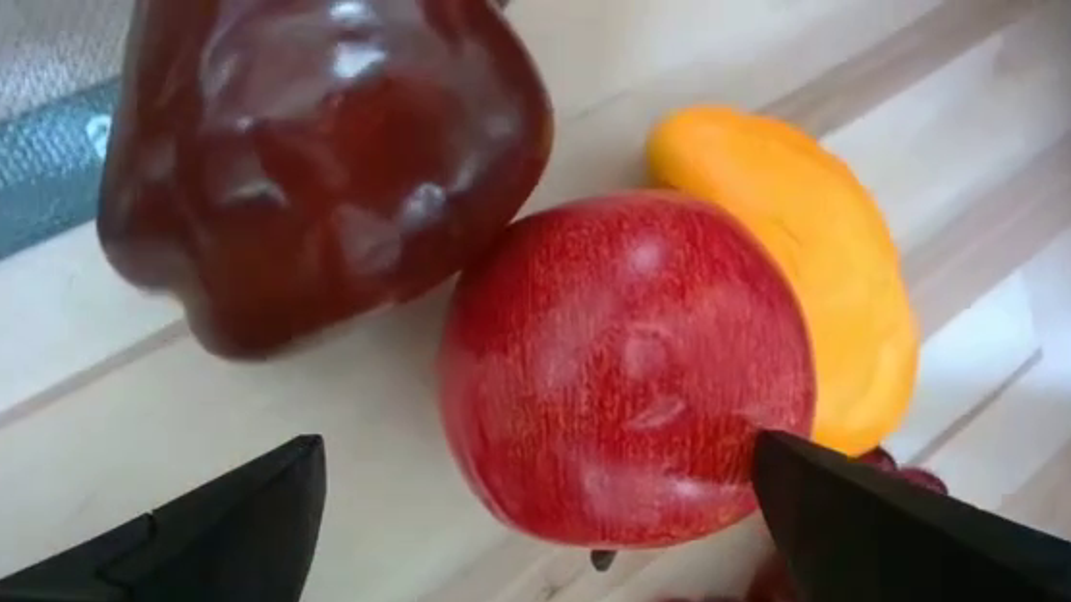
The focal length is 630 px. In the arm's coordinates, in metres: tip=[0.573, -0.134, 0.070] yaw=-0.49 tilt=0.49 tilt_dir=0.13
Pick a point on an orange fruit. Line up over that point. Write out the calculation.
Orange fruit: pixel (805, 251)
Spot straight below the gripper: (537, 461)
Offset right in the picture: about 0.083 m
Offset up in the picture: about 0.041 m
Picture right, in the arm's axes = (cos(yaw), sin(yaw)) = (cos(-0.49), sin(-0.49)) = (0.882, -0.471)
Picture up, in the arm's axes = (-sin(yaw), cos(yaw)) = (0.471, 0.882)
Move = offset right * picture right + offset up * picture up = 0.083 * (0.882, -0.471) + 0.041 * (0.471, 0.882) = (0.093, -0.003) m
Target = tip + move = (0.573, -0.134) + (0.093, -0.003) = (0.666, -0.137) m
Length of the move = sqrt(0.093^2 + (-0.003)^2) = 0.093 m
Lined up already (within 0.02 m)? 0.093 >= 0.02, so no
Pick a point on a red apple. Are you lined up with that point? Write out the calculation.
Red apple: pixel (630, 367)
Spot straight below the gripper: (537, 461)
Offset right in the picture: about 0.014 m
Offset up in the picture: about 0.016 m
Picture right, in the arm's axes = (cos(yaw), sin(yaw)) = (cos(-0.49), sin(-0.49)) = (0.882, -0.471)
Picture up, in the arm's axes = (-sin(yaw), cos(yaw)) = (0.471, 0.882)
Move = offset right * picture right + offset up * picture up = 0.014 * (0.882, -0.471) + 0.016 * (0.471, 0.882) = (0.020, 0.008) m
Target = tip + move = (0.573, -0.134) + (0.020, 0.008) = (0.593, -0.126) m
Length of the move = sqrt(0.020^2 + 0.008^2) = 0.022 m
Lined up (within 0.02 m)? 0.022 >= 0.02, so no
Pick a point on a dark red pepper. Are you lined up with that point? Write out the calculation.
Dark red pepper: pixel (313, 157)
Spot straight below the gripper: (537, 461)
Offset right in the picture: about -0.037 m
Offset up in the picture: about 0.050 m
Picture right, in the arm's axes = (cos(yaw), sin(yaw)) = (cos(-0.49), sin(-0.49)) = (0.882, -0.471)
Picture up, in the arm's axes = (-sin(yaw), cos(yaw)) = (0.471, 0.882)
Move = offset right * picture right + offset up * picture up = -0.037 * (0.882, -0.471) + 0.050 * (0.471, 0.882) = (-0.009, 0.062) m
Target = tip + move = (0.573, -0.134) + (-0.009, 0.062) = (0.564, -0.072) m
Length of the move = sqrt((-0.009)^2 + 0.062^2) = 0.063 m
Lined up (within 0.02 m)? 0.063 >= 0.02, so no
